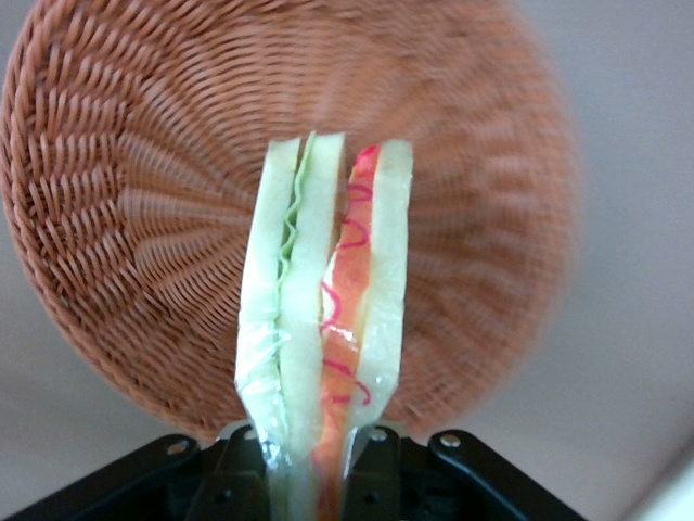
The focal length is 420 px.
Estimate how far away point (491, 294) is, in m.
0.237
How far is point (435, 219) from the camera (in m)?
0.249
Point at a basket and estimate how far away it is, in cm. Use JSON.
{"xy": [145, 107], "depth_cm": 24.1}
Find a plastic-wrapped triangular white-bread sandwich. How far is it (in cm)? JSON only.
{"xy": [321, 290], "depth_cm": 11.3}
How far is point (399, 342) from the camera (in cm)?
11.2
